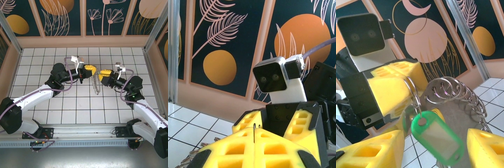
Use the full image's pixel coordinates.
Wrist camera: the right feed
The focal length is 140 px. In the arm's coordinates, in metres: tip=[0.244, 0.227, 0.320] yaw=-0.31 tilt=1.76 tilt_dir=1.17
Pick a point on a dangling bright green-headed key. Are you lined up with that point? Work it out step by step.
Dangling bright green-headed key: pixel (437, 137)
Where the gripper would land, going straight down: (437, 140)
Offset right in the picture: about -0.001 m
Offset up in the picture: about 0.005 m
Picture right, in the arm's axes = (cos(yaw), sin(yaw)) = (cos(-0.31), sin(-0.31)) = (0.952, -0.305)
Picture up, in the arm's axes = (-sin(yaw), cos(yaw)) = (0.305, 0.952)
Move = offset right * picture right + offset up * picture up = -0.001 * (0.952, -0.305) + 0.005 * (0.305, 0.952) = (0.001, 0.005) m
Goal = tip + move = (0.244, 0.227) + (0.001, 0.005) = (0.245, 0.232) m
Distance to move = sqrt(0.001^2 + 0.005^2) = 0.005 m
Lined up (within 0.02 m)? 0.005 < 0.02, so yes
